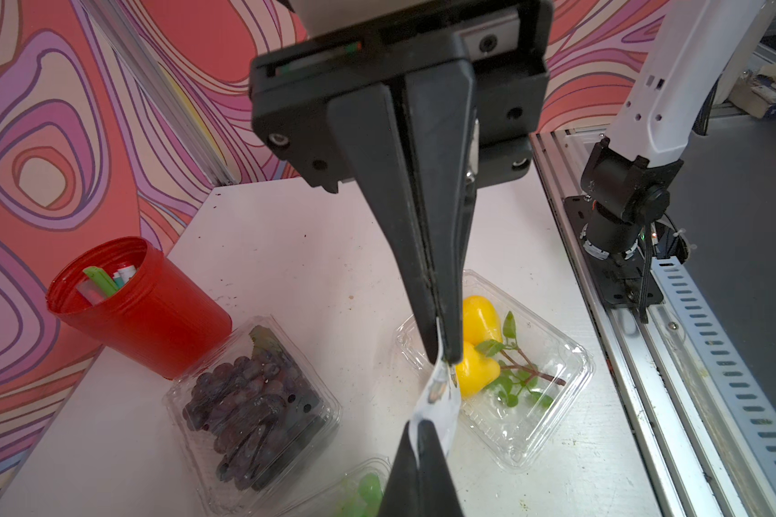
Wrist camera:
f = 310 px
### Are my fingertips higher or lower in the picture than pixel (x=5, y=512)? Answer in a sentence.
The fingertips are higher in the picture.

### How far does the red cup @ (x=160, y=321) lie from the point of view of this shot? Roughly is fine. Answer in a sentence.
The camera is separated from the red cup @ (x=160, y=321) by 35 cm.

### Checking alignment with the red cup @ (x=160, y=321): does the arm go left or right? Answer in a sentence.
In the photo, the red cup @ (x=160, y=321) is found to the left of the gripper.

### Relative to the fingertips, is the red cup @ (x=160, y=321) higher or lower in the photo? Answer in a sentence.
In the photo, the red cup @ (x=160, y=321) appears higher than the fingertips.

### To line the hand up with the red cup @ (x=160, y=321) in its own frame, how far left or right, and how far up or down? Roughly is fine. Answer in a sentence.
The in-plane displacement from the gripper axis to the red cup @ (x=160, y=321) amounts to 30 cm left and 13 cm down.

